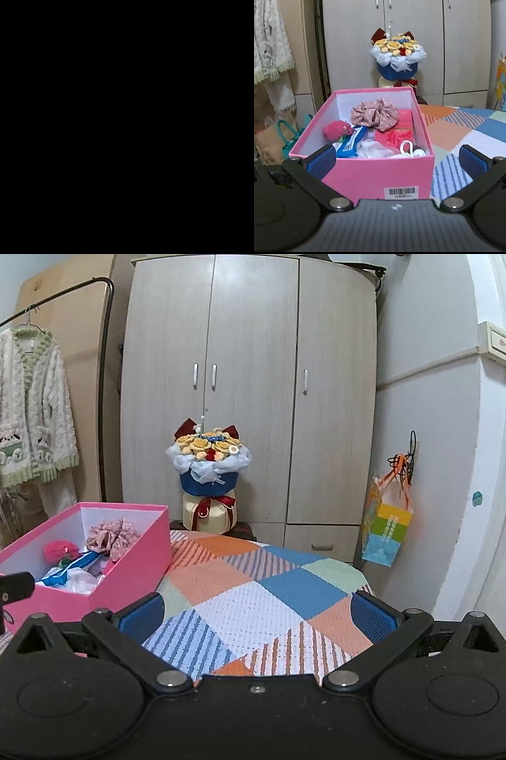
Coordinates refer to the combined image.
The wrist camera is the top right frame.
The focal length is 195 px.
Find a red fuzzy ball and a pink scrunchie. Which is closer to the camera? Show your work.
Red fuzzy ball: at (336, 130), depth ≈ 38.6 cm
Pink scrunchie: at (375, 112), depth ≈ 44.0 cm
Comparison: 38.6 < 44.0
Answer: red fuzzy ball
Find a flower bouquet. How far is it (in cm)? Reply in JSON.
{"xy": [397, 55], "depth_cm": 85.2}
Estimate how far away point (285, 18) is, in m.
1.04
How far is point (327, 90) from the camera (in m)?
1.24
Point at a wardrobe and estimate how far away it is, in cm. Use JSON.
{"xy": [406, 5], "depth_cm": 102.5}
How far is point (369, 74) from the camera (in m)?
1.14
